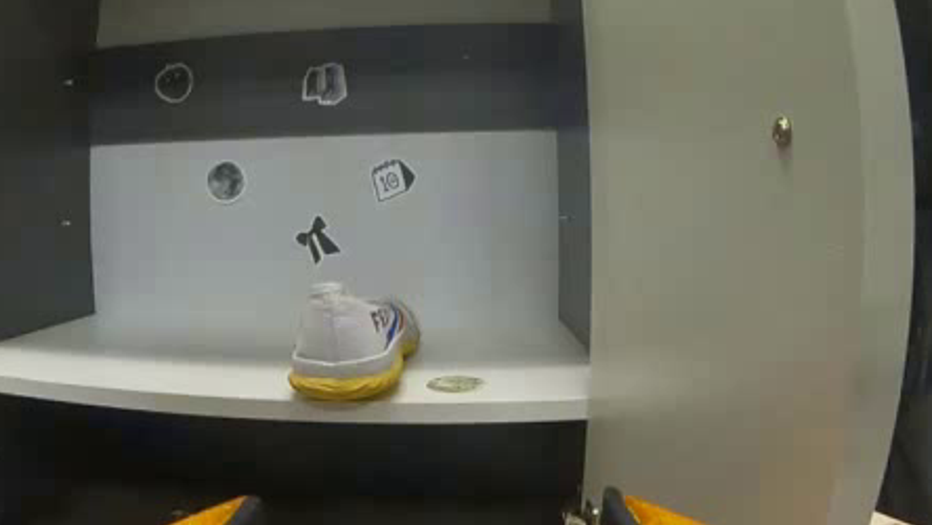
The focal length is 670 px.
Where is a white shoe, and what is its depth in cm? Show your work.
Position in the image: (353, 332)
Opposite edges: (299, 333), (404, 364)
Apparent size = sqrt((404 - 299)**2 + (364 - 333)**2) = 109 px
Real size ~ 6.6 cm
Depth = focal length * real size / apparent size = 670 * 6.6 / 109 = 40.6 cm
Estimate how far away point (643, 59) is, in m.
0.276
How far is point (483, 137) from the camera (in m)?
0.650
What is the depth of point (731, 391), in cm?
19.0
